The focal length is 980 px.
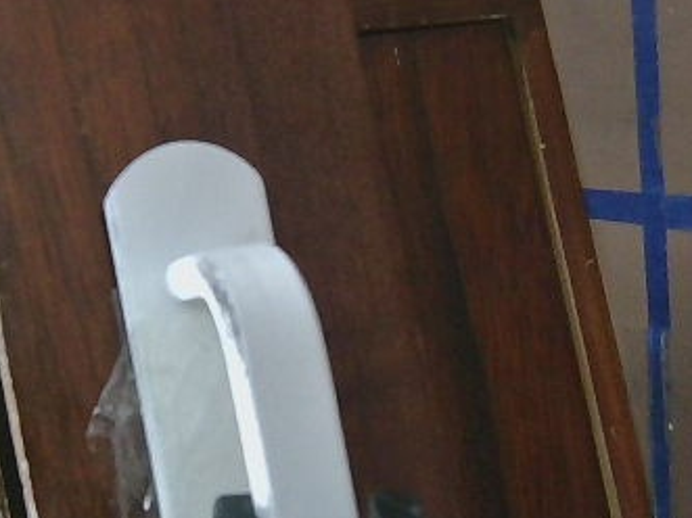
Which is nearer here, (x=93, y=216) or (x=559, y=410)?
(x=93, y=216)

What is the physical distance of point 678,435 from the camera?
30.1 centimetres

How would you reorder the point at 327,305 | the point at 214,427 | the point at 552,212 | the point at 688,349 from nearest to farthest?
the point at 214,427 → the point at 327,305 → the point at 688,349 → the point at 552,212

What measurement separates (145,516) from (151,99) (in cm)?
7.5

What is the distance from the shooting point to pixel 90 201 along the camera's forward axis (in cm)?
17.1

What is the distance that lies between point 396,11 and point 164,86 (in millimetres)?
138

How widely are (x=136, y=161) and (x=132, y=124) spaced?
0.55 inches

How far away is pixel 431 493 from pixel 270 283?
0.08 metres

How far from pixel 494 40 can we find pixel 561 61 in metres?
0.02

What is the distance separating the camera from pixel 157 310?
0.524 feet

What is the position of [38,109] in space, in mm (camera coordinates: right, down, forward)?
(-55, -27, 171)

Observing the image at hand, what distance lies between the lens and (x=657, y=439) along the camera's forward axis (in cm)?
30.7

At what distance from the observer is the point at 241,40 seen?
0.19 metres

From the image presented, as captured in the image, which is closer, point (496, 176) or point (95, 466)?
point (95, 466)

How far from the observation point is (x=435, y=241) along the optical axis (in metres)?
0.30

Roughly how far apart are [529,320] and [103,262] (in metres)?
0.17

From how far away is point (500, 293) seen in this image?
12.05 inches

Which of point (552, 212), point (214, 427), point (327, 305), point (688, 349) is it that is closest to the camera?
point (214, 427)

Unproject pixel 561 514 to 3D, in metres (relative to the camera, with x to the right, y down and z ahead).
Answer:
(0.066, 0.079, 0.307)

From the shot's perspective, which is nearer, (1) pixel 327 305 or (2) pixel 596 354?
(1) pixel 327 305

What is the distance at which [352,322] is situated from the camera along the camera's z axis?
0.19 metres

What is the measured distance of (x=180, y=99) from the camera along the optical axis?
180 millimetres

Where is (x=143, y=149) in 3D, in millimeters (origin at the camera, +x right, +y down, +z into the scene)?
(-37, -20, 175)
